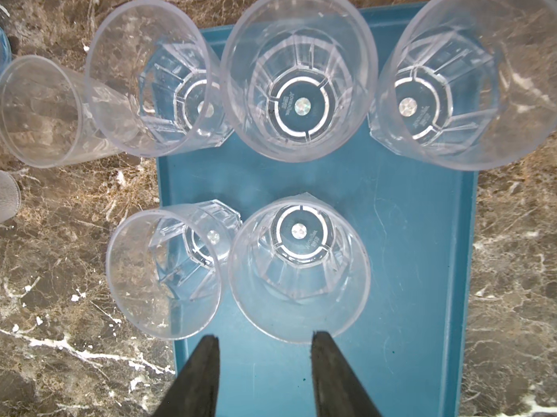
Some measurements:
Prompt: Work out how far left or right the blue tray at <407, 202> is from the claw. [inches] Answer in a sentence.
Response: For the fingers to line up with the blue tray at <407, 202>, the hand should shift 4.7 inches right.

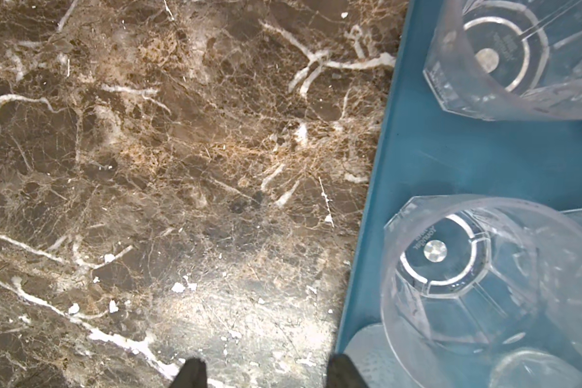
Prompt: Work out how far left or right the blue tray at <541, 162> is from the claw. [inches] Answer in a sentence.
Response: For the fingers to line up with the blue tray at <541, 162>, the hand should shift 6.5 inches right.

